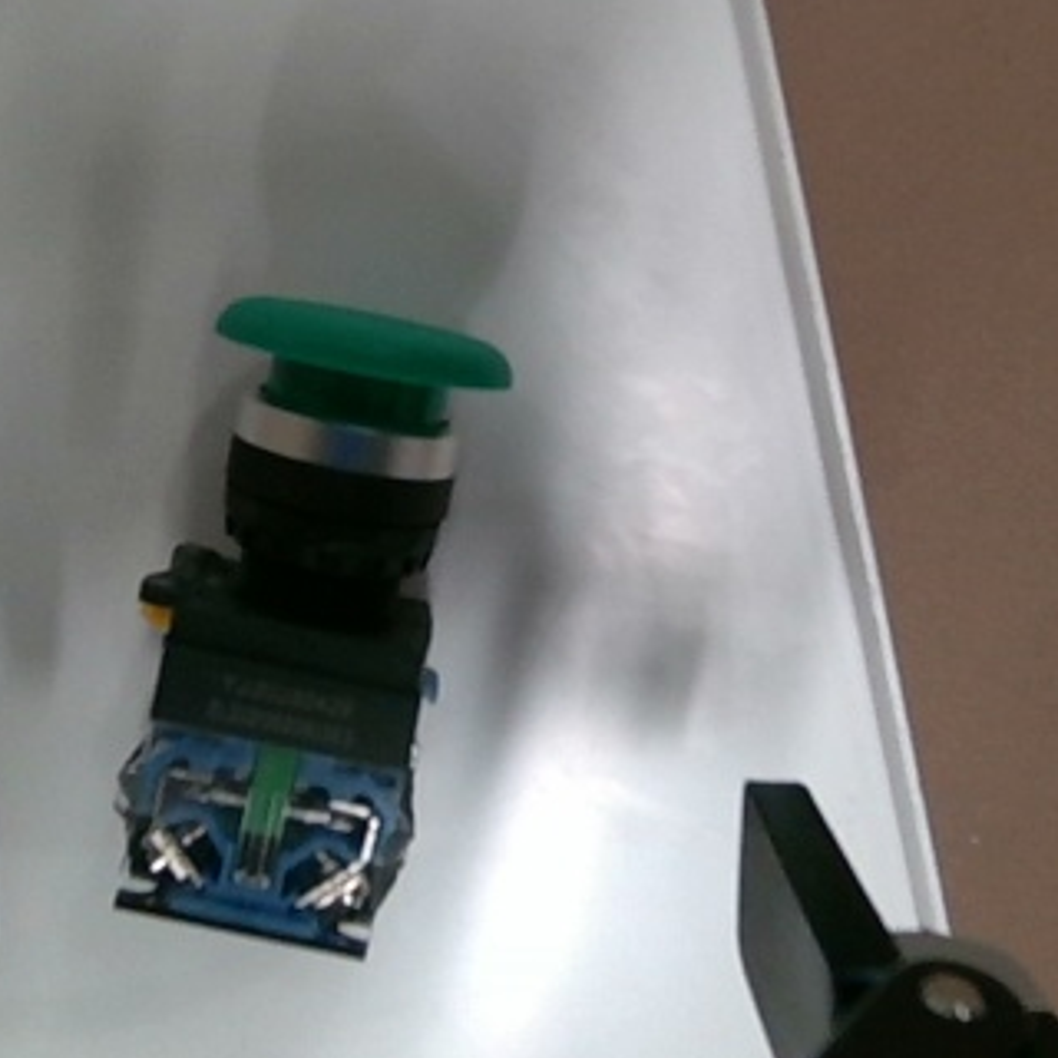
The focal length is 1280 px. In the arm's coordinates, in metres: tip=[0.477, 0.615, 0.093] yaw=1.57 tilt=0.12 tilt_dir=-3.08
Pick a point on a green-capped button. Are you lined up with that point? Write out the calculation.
Green-capped button: pixel (305, 606)
Spot straight below the gripper: (376, 810)
Offset right in the image ≈ -0.010 m
Offset up in the image ≈ 0.025 m
Image right, in the arm's axes = (cos(yaw), sin(yaw)) = (cos(1.57), sin(1.57)) = (0.001, 1.000)
Image up, in the arm's axes = (-sin(yaw), cos(yaw)) = (-1.000, 0.001)
Move = offset right × image right + offset up × image up = -0.010 × (0.001, 1.000) + 0.025 × (-1.000, 0.001) = (-0.025, -0.010) m
Target = tip + move = (0.477, 0.615) + (-0.025, -0.010) = (0.452, 0.605) m
Length of the move = √((-0.025)² + (-0.010)²) = 0.027 m
Lined up (within 0.02 m)? 0.027 ≥ 0.02, so no
